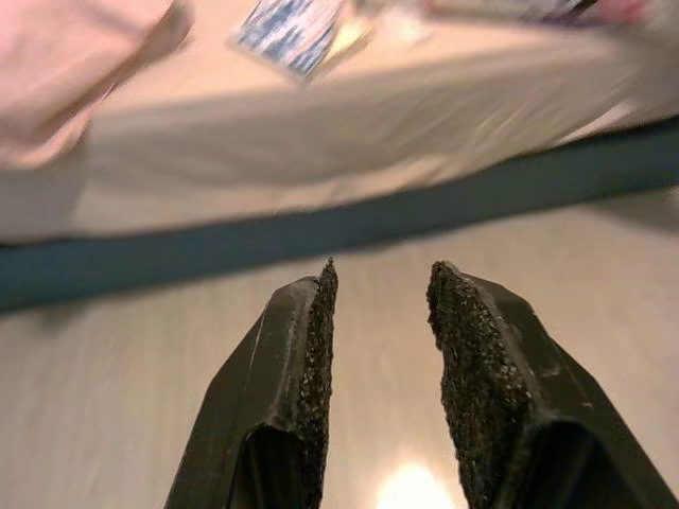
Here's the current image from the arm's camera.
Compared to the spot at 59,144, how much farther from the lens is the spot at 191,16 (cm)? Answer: 13.2 cm
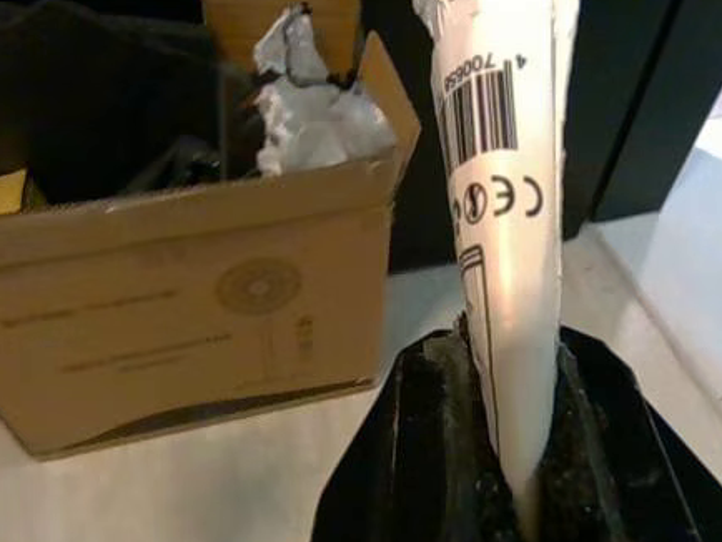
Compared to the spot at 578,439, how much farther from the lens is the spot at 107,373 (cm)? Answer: 65.3 cm
